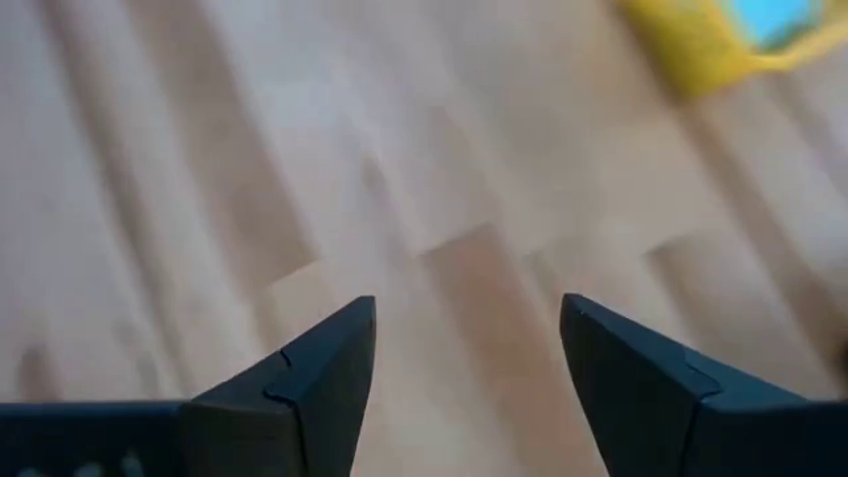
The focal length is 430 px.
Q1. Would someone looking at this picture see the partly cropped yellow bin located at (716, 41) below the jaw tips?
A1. No.

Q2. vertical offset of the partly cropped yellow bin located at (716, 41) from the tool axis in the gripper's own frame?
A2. 70 mm up.

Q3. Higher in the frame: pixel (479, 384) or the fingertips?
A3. The fingertips.

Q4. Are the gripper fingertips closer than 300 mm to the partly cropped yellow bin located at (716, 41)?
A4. Yes.

